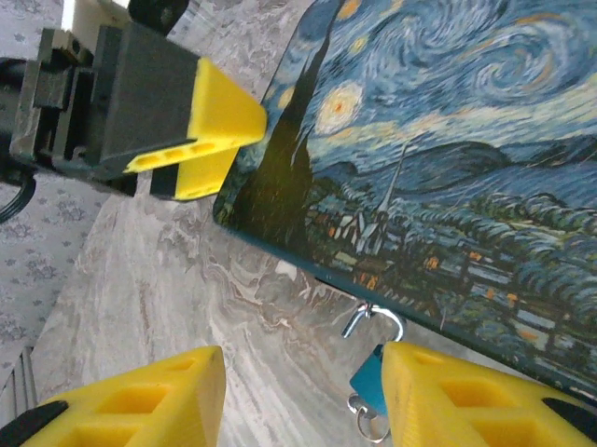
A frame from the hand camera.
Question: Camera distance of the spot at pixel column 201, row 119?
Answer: Estimated at 0.142 m.

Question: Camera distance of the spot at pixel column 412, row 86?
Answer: Estimated at 0.110 m.

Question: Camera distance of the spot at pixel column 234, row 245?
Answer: Estimated at 0.290 m.

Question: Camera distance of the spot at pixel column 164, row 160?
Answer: Estimated at 0.156 m.

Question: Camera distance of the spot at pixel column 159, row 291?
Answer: Estimated at 0.352 m.

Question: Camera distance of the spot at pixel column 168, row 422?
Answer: Estimated at 0.059 m.

